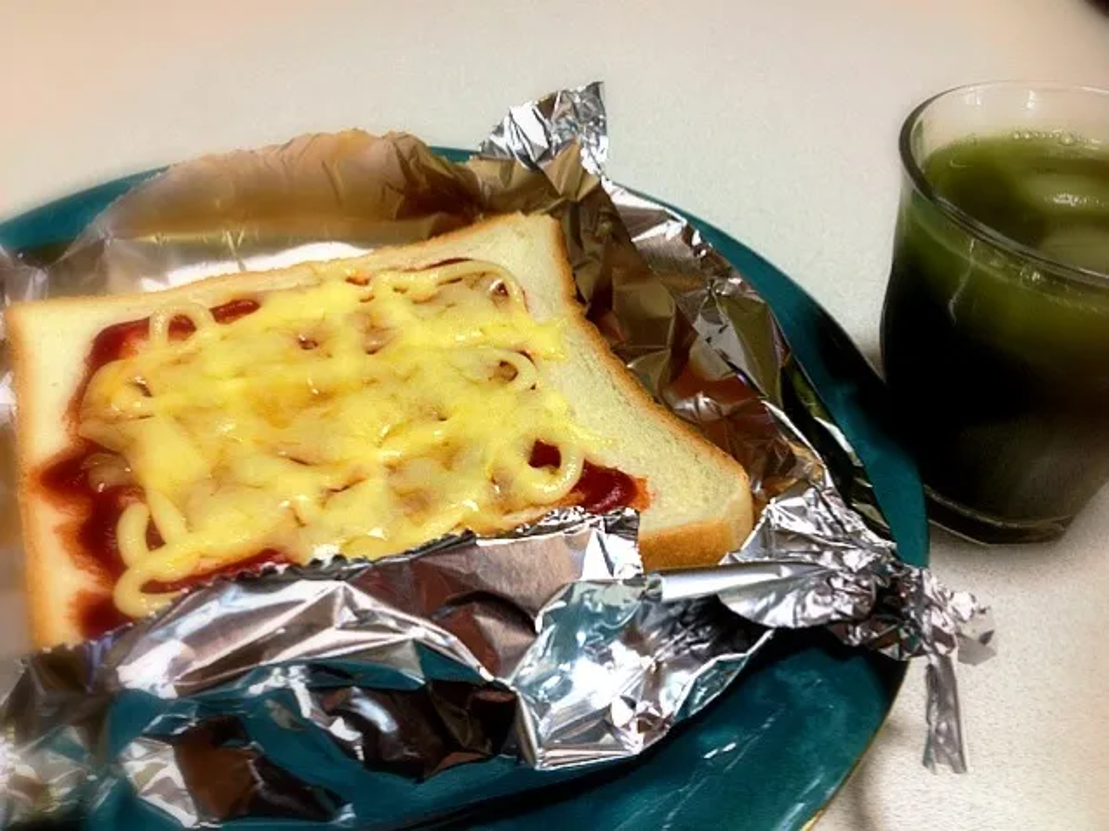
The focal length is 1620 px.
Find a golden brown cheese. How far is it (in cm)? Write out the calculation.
Position in the image: (334, 423)
Edge pixels: (126, 465), (558, 355)
Apparent size = sqrt((558 - 126)^2 + (465 - 355)^2) = 446 px
Physical size: about 9.0 cm
Depth = focal length * physical size / apparent size = 1620 * 9.0 / 446 = 32.7 cm
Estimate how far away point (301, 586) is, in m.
0.275
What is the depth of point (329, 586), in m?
0.276
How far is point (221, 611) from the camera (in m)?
0.272
